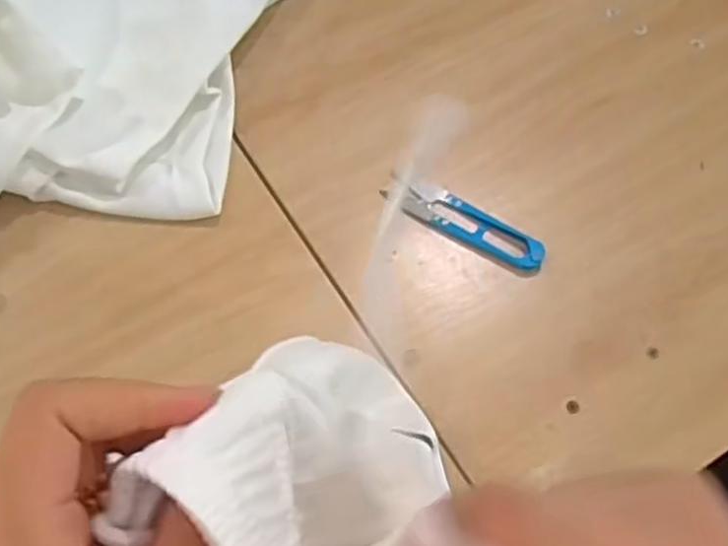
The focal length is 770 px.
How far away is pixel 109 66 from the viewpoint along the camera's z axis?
0.560 meters

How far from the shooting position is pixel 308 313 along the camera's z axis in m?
0.504

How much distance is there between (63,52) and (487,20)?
1.060 feet

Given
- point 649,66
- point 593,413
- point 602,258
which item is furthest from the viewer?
point 649,66

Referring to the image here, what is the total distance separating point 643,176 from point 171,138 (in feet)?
1.115

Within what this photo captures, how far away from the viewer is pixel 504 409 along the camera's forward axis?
47.9 centimetres

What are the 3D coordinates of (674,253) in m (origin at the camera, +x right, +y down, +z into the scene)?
(0.215, -0.013, 0.531)

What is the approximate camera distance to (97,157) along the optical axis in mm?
518

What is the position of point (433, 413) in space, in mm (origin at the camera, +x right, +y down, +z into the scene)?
(43, 86, 473)

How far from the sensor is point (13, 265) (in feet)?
1.683

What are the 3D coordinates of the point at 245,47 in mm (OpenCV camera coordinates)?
(-90, -171, 584)

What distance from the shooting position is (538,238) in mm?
532

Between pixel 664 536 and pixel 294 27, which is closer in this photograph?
pixel 664 536

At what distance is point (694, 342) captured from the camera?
1.633 ft

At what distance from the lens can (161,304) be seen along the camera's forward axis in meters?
0.508

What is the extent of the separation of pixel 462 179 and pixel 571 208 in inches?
3.14

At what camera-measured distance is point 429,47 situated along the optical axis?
23.75 inches

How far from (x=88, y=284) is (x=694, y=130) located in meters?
0.449

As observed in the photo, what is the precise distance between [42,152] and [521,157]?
0.333 m

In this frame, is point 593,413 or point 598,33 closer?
point 593,413

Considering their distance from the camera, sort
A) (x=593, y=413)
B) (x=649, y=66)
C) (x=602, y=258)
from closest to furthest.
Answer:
(x=593, y=413), (x=602, y=258), (x=649, y=66)

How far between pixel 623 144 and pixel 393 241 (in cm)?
19.2

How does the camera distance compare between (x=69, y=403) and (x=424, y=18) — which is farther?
(x=424, y=18)
